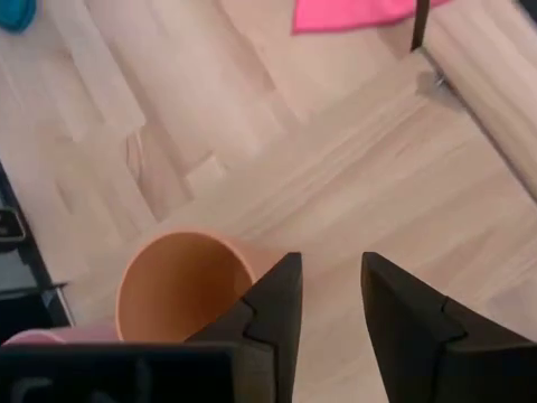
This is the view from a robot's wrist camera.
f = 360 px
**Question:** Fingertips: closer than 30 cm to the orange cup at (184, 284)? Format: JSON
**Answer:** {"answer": true}

